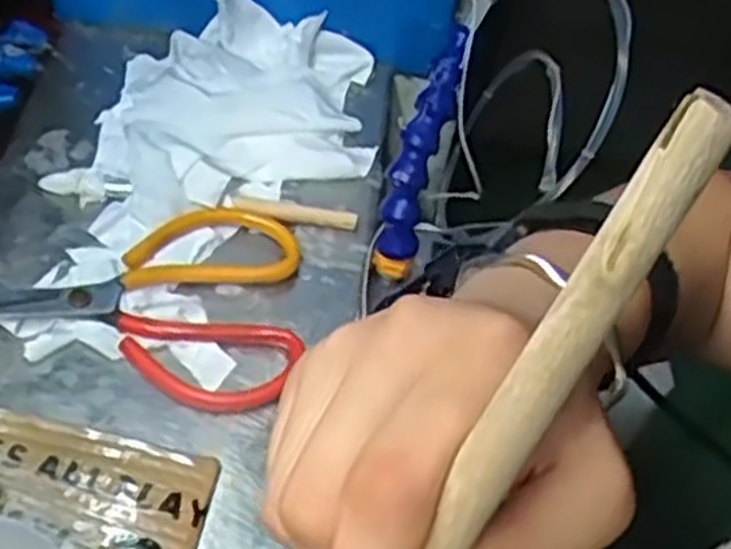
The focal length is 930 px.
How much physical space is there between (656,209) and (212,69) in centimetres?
50.7

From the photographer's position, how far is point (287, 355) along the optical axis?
1.722 feet

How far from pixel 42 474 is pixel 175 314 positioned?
0.111 metres

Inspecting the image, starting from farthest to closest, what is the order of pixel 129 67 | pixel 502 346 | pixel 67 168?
1. pixel 129 67
2. pixel 67 168
3. pixel 502 346

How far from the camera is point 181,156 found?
0.557m

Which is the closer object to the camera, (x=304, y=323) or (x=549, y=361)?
(x=549, y=361)

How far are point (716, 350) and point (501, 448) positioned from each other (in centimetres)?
24.5

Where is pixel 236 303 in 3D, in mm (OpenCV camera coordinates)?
(-75, 17, 543)

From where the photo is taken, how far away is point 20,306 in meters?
0.513

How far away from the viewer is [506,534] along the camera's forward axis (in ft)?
0.632

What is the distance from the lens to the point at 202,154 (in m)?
0.577

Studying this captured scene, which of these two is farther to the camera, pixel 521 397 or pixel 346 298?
pixel 346 298

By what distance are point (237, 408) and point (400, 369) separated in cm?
31.5

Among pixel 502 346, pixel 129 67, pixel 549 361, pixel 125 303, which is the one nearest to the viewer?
pixel 549 361

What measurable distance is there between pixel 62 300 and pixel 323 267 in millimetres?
151

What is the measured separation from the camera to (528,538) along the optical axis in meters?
0.195

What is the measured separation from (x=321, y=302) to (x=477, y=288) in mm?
280

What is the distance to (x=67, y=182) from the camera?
22.55 inches

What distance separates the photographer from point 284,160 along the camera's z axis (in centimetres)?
60.2

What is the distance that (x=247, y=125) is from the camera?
60.0cm

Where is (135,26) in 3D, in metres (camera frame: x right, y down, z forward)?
(-0.170, -0.183, 0.685)

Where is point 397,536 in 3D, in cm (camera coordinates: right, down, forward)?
(0.6, 4.8, 17.4)

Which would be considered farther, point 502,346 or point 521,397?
point 502,346
